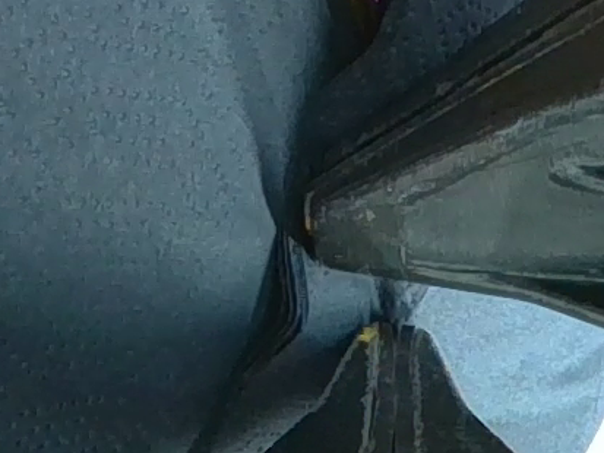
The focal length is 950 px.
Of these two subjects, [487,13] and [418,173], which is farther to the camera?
[487,13]

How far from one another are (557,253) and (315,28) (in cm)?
4.0

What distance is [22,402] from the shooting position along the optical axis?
0.343 ft

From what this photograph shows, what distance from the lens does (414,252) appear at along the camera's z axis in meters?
0.12

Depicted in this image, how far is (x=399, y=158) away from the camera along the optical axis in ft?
0.36

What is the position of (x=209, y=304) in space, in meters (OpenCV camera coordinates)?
(-0.011, 0.010, 0.119)

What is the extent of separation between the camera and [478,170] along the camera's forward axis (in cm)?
10.2

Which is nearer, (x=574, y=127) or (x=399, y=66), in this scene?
(x=574, y=127)

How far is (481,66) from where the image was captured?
0.10 meters

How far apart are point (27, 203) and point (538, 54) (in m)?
0.05

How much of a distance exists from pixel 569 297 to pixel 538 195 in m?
0.02

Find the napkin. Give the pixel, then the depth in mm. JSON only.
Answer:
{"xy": [85, 136], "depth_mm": 99}

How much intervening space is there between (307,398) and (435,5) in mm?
57

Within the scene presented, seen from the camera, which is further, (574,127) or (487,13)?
(487,13)

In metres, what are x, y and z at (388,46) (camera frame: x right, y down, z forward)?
(0.011, -0.023, 0.121)

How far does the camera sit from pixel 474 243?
112mm

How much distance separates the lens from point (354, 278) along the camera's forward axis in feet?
0.44

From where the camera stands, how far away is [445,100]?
0.351 feet
